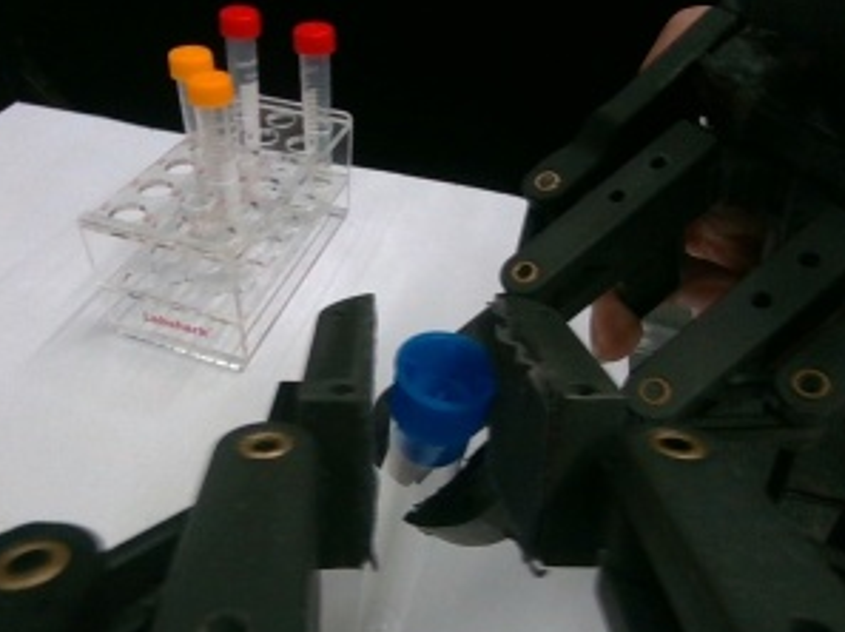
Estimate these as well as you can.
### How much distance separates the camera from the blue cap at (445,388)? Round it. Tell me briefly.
The blue cap at (445,388) appears at a camera distance of 0.10m.

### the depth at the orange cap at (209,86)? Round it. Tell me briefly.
The orange cap at (209,86) has a depth from the camera of 0.28m.

